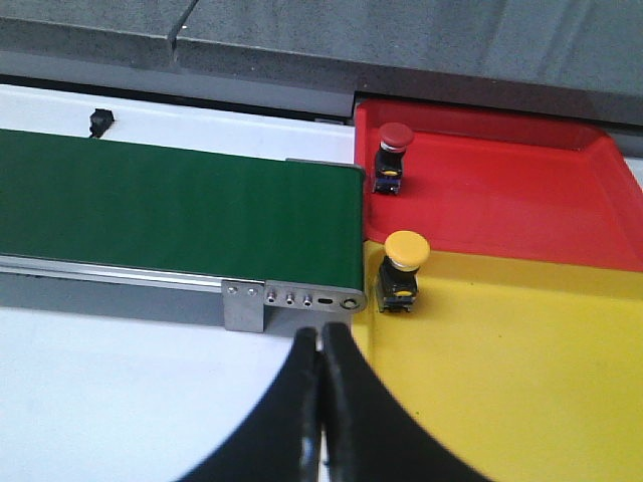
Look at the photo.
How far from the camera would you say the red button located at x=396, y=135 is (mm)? Approximately 518 mm
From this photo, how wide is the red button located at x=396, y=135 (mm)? Approximately 35 mm
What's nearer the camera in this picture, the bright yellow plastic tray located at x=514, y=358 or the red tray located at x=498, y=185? The bright yellow plastic tray
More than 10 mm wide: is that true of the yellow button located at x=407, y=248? Yes
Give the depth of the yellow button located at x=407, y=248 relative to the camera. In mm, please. Approximately 409 mm
